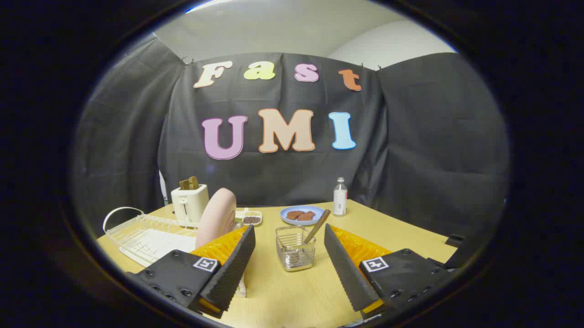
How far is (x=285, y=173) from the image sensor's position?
967mm

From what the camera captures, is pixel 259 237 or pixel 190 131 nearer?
pixel 259 237

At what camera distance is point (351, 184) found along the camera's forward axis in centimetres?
104.5

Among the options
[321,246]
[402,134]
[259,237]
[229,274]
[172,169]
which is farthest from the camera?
[402,134]

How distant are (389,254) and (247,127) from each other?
968 mm

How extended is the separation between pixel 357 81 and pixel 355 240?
1.555 meters

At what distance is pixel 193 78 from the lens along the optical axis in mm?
705

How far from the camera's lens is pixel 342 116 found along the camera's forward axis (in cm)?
105.3

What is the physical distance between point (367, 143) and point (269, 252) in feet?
3.585

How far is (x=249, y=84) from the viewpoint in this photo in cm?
85.7

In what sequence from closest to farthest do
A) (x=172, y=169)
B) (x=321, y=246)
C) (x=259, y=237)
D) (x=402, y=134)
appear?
(x=321, y=246)
(x=259, y=237)
(x=172, y=169)
(x=402, y=134)

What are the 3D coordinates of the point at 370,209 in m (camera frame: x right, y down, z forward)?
(0.404, 0.247, 0.716)

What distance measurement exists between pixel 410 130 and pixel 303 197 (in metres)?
1.071

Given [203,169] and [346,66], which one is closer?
[203,169]

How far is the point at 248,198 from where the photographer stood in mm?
916

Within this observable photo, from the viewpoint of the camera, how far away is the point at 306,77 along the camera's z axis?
97.4 centimetres

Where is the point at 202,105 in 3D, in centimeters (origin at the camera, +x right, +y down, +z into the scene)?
(-62.7, -49.8, 76.5)

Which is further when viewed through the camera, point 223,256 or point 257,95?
point 257,95

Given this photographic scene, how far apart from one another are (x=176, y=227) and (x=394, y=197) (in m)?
1.446

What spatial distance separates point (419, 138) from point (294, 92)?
1049 millimetres

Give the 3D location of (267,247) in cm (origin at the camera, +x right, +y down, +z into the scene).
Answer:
(-8.7, 26.7, 39.0)

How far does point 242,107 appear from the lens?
2.808ft

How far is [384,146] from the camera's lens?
3.780 ft
